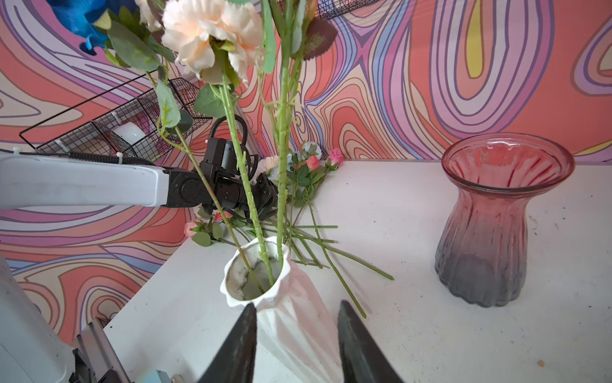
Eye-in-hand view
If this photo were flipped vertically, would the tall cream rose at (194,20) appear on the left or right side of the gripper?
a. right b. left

b. left

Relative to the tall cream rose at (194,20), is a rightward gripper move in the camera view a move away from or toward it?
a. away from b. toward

a. away from

